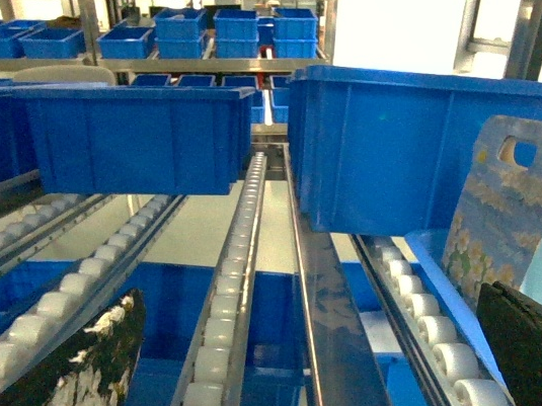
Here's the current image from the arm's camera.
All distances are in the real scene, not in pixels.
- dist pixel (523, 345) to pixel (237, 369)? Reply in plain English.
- About 23.8 centimeters.
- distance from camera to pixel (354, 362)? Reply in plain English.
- Roughly 24.0 centimeters.
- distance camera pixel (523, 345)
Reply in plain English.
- 8.4 centimeters from the camera.
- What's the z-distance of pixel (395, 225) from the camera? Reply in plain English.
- The camera is 43.1 centimeters from pixel (395, 225).
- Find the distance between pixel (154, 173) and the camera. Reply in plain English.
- Depth: 66.7 centimeters.
